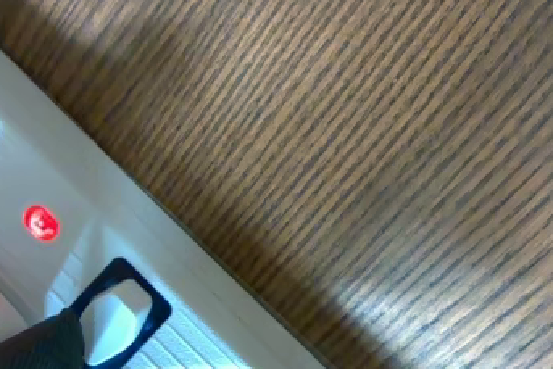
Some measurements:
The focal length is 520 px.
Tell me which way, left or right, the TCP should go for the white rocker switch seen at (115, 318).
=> left
